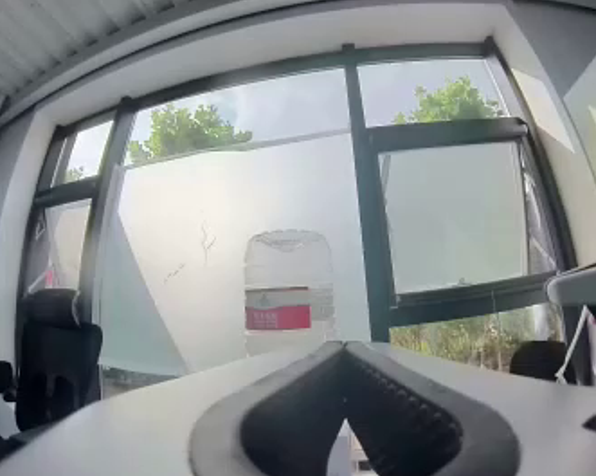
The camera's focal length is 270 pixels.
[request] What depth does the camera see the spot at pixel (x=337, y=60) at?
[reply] 1.43 meters.
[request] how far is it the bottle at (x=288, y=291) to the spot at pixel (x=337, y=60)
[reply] 1.45 meters.
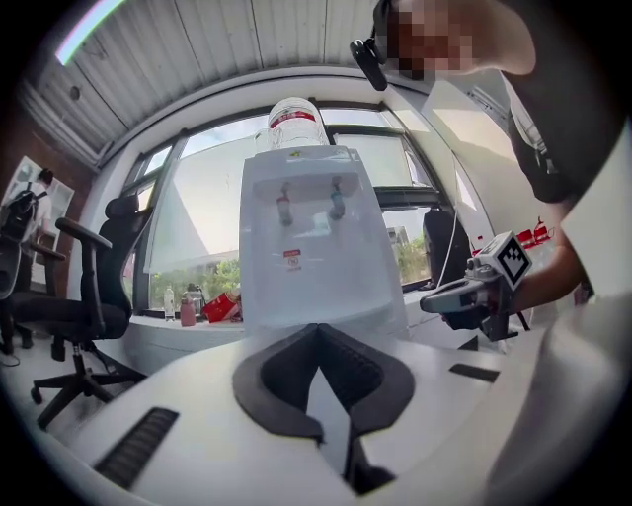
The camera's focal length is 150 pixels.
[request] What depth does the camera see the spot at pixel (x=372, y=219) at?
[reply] 0.30 meters.
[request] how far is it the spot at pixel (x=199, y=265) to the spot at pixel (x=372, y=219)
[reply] 1.10 meters.
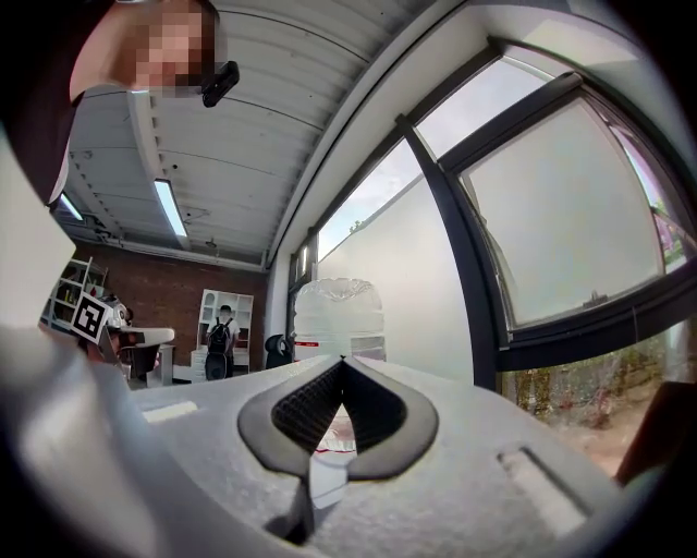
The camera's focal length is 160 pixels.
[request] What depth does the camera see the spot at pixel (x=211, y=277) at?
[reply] 2.87 meters.
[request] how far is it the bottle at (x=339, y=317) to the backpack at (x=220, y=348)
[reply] 2.61 meters.
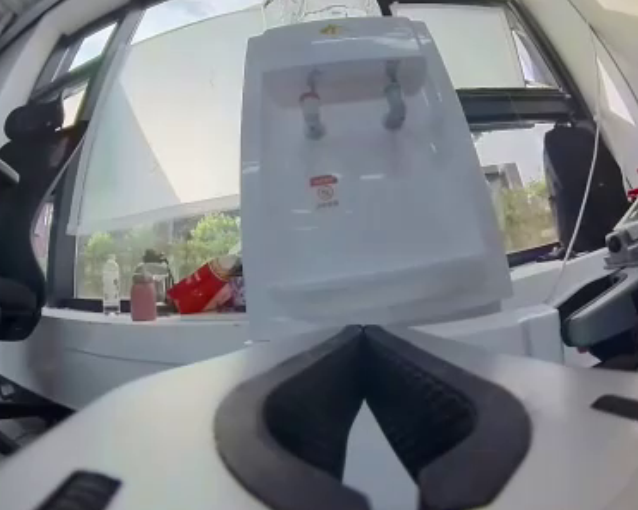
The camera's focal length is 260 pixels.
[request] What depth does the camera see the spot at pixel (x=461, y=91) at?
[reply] 0.81 meters.
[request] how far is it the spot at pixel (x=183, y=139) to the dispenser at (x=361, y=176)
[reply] 1.09 meters.
